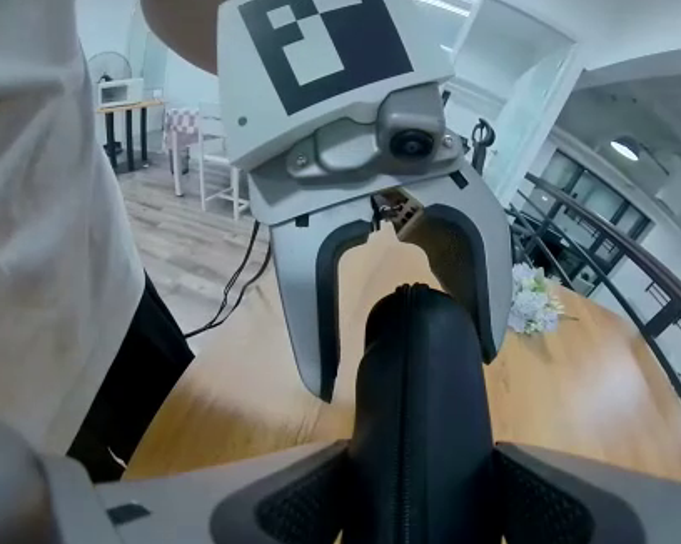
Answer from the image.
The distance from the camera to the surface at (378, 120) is 0.099 m.
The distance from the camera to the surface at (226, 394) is 0.225 m.
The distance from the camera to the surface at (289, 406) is 0.222 m.
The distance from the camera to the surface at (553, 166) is 3.546 m.
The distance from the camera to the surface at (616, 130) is 2.208 m.
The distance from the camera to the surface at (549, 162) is 3.548 m.
